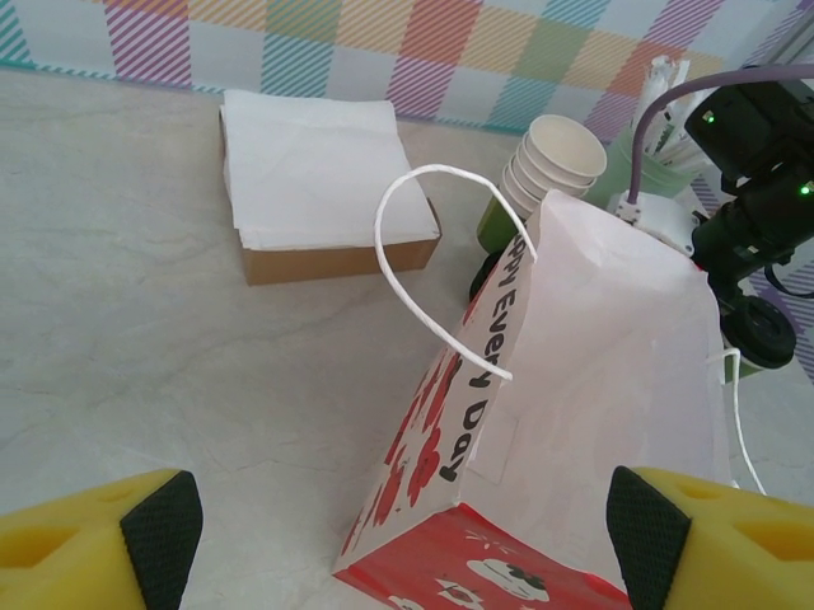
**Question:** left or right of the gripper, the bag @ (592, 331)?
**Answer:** To center on the bag @ (592, 331), the arm must translate right.

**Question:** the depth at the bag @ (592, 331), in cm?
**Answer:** The range from the camera to the bag @ (592, 331) is 37.0 centimeters.

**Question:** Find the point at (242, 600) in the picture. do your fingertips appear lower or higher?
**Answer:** The fingertips are higher in the picture.

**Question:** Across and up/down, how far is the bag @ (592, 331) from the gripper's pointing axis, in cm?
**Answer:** In the tool frame, pointing the fingers straight at the bag @ (592, 331) calls for a shift of 14.2 centimeters right and 10.6 centimeters down.

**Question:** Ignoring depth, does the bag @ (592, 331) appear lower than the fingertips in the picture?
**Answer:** No.

